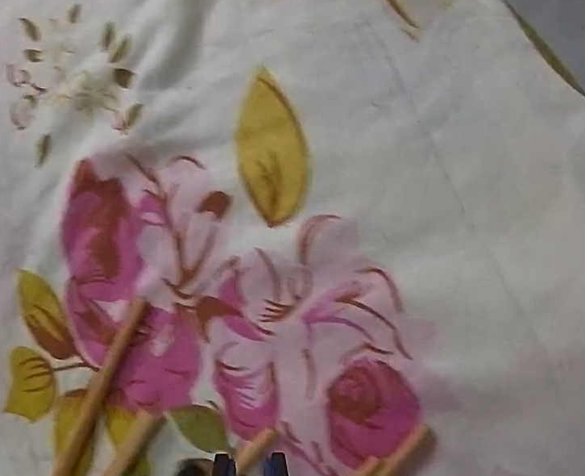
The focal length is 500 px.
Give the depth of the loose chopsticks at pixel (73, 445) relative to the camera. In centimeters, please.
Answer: It's 16.4 cm away.
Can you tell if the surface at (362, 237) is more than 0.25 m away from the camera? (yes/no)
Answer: No
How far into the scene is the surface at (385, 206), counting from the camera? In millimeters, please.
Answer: The depth is 153 mm.
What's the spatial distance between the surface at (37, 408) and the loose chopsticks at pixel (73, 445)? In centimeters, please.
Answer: 2.3 cm or so.
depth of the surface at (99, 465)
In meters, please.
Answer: Approximately 0.164 m.
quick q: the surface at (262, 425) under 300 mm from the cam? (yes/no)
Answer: Yes
